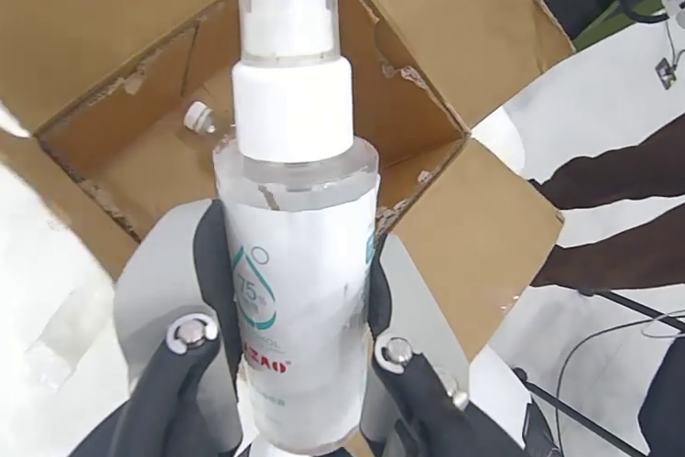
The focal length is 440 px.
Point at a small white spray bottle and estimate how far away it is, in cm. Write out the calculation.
Position in the image: (294, 176)
Endpoints: (217, 184), (377, 166)
Apparent span = sqrt((377 - 217)^2 + (184 - 166)^2) = 161 px
Physical span ≈ 3.8 cm
Depth = focal length * physical span / apparent span = 440 * 3.8 / 161 = 10.4 cm
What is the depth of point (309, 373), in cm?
12.2
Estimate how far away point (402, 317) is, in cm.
10.2
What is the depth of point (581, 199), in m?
1.207
